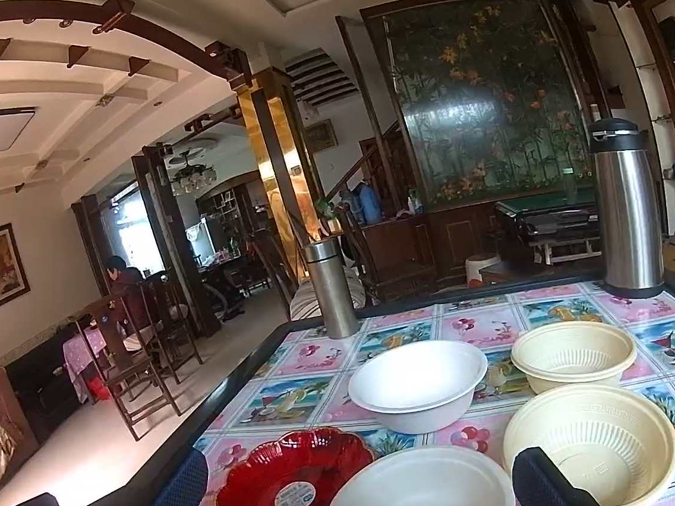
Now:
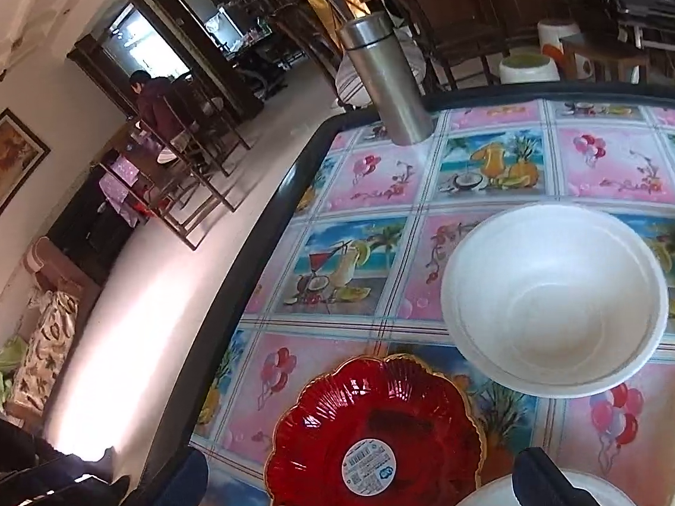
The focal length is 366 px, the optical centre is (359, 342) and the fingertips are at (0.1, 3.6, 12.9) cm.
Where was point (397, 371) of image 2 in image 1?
[319, 437]
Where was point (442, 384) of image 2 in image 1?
[351, 437]
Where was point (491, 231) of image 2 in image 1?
[381, 356]
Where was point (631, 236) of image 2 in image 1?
[471, 350]
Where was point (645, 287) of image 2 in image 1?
[477, 366]
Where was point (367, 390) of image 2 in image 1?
[298, 445]
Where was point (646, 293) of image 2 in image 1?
[478, 369]
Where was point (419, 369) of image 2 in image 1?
[334, 432]
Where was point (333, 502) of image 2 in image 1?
out of view
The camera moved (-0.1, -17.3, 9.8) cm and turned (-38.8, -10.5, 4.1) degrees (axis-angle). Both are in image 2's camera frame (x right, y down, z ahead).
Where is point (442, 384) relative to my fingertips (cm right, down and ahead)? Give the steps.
Match in image 1: (351, 437)
Lens distortion: small
Corrected for the turn = (351, 437) rotated by (38.8, 10.5, -4.1) degrees = (421, 174)
Disparity in y = 174 - 384 = -210 px
Pixels from centre = 174 - 342 = -168 px
Depth = (focal length × move down - pixels from centre × move ahead) / disparity = (366 × (-17.3) - (-168) × 9.8) / (-210) = (-6331.8 - (-1646.4)) / (-210) = -4685.4 / (-210) = 22.3 cm
Right of the camera = (x - centre x) × depth / focal length = (442 - 359) × 22.3 / 366 = 5.1 cm
Down from the camera = (y - centre y) × depth / focal length = (384 - 342) × 22.3 / 366 = 2.6 cm
Offset = (right, down, depth) - fingertips = (5.1, 2.6, 22.3) - (0.1, 3.6, 12.9) = (5.0, -1.0, 9.4) cm
Between the fingers? no
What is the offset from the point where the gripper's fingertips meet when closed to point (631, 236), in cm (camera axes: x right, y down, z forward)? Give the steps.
Match in image 1: (471, 350)
Lens distortion: too large to triangulate
Estimated depth ≈ 18.3 cm
Right of the camera ≈ 17.8 cm
Down from the camera ≈ -7.0 cm
Offset = (right, down, depth) - fingertips = (17.8, -7.0, 18.3) - (0.1, 3.6, 12.9) = (17.7, -10.6, 5.4) cm
Between the fingers? no
